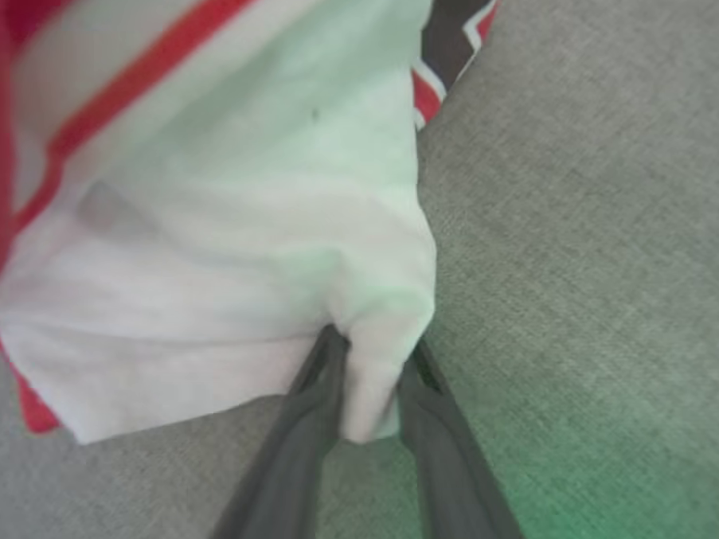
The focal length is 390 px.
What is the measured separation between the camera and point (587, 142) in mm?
93

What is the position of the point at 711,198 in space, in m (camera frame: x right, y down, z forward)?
(0.079, -0.016, 0.085)

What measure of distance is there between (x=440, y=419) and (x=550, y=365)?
3.3cm

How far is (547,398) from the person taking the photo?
0.269 ft

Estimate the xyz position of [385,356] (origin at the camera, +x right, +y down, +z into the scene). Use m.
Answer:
(0.005, 0.017, 0.079)

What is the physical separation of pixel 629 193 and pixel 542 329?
1.49 inches

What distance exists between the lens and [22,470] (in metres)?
0.109

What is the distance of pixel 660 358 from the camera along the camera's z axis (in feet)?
0.262

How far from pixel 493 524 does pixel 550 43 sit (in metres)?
0.110

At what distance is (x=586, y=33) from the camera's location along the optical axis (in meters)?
0.100

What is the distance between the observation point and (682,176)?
0.087 meters

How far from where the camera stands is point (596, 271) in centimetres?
8.6

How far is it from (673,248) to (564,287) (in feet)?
0.083

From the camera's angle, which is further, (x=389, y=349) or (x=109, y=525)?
(x=109, y=525)

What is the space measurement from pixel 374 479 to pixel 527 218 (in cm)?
6.8

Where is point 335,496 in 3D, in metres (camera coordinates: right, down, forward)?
(-0.005, 0.050, 0.088)

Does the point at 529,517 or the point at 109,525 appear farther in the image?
the point at 109,525

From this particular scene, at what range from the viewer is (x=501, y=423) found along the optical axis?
0.272 ft

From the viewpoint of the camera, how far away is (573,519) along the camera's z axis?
0.077 m

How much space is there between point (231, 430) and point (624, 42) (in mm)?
140
